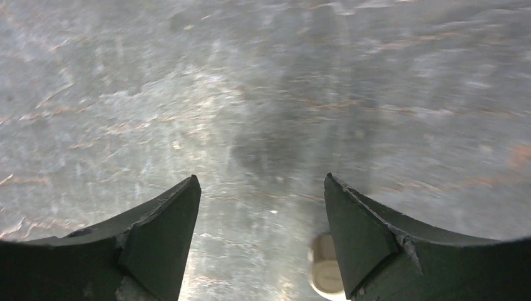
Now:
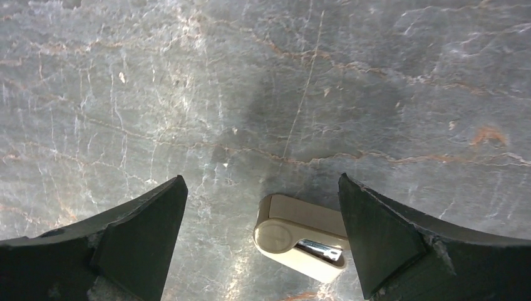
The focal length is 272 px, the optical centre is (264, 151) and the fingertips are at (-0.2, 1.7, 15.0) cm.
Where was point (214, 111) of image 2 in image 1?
[260, 164]
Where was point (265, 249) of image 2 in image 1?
[325, 291]
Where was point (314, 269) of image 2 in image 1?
out of view
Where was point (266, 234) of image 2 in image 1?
[326, 276]
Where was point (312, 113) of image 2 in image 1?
[350, 155]
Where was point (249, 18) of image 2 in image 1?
[283, 82]
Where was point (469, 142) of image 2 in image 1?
[509, 163]
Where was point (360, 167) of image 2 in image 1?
[404, 200]
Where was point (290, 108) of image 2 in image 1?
[329, 153]
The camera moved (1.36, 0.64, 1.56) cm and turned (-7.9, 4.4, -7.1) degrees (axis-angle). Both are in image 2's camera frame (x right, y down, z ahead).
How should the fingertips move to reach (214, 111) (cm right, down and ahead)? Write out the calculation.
Same point in image 1: (260, 164)
Lens distortion: small
Corrected for the turn = (260, 164) rotated by (7.9, -4.4, 7.1) degrees = (240, 125)
Parallax in x = 240 - 214 = 26 px
Pixels from centre = 240 - 264 = -24 px
Depth = (focal length × move right - pixels from centre × move ahead) / parallax = (272 × 1.36 - (-24) × 1.56) / 26 = (369.92 - (-37.44)) / 26 = 407.36 / 26 = 15.7 cm
Right of the camera = (x - centre x) × depth / focal length = (214 - 264) × 15.7 / 272 = -2.9 cm
Down from the camera = (y - centre y) × depth / focal length = (111 - 151) × 15.7 / 272 = -2.3 cm
Offset = (right, down, depth) - fingertips = (-2.9, -2.3, 15.7) - (-0.2, 1.7, 15.0) = (-2.7, -4.0, 0.7) cm
Between the fingers? no
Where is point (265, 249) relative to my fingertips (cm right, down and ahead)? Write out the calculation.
Same point in image 1: (325, 291)
Lens distortion: small
Corrected for the turn = (325, 291) rotated by (7.9, -4.4, 7.1) degrees = (286, 250)
Parallax in x = 286 - 265 = 21 px
Pixels from centre = 286 - 264 = 22 px
Depth = (focal length × move right - pixels from centre × move ahead) / parallax = (272 × 1.36 - 22 × 1.56) / 21 = (369.92 - 34.32) / 21 = 335.6 / 21 = 16.0 cm
Right of the camera = (x - centre x) × depth / focal length = (265 - 264) × 16.0 / 272 = 0.1 cm
Down from the camera = (y - centre y) × depth / focal length = (249 - 151) × 16.0 / 272 = 5.8 cm
Offset = (right, down, depth) - fingertips = (0.1, 5.8, 16.0) - (-0.2, 1.7, 15.0) = (0.3, 4.1, 1.0) cm
Between the fingers? no
